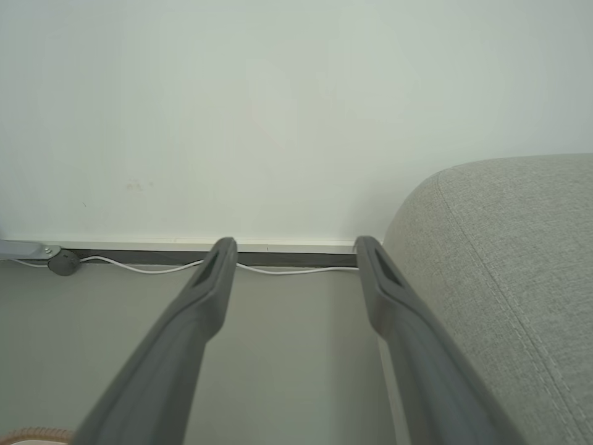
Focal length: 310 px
Query: Measured from the camera, is the spot at (118, 322) farther than the spot at (553, 105)? Return a boolean.
Result: true
Query: Find the depth of the spot at (548, 54).
Result: 37.2 cm
Query: Range to the spot at (244, 237)?
Result: 63.1 cm
Query: How long would a straight line from the spot at (502, 365) to the spot at (553, 105) be?
Result: 39.9 cm
Query: The spot at (506, 225) is how far from the camera?
Result: 24.4 cm
Query: Find the depth of the spot at (502, 365).
Result: 18.2 cm
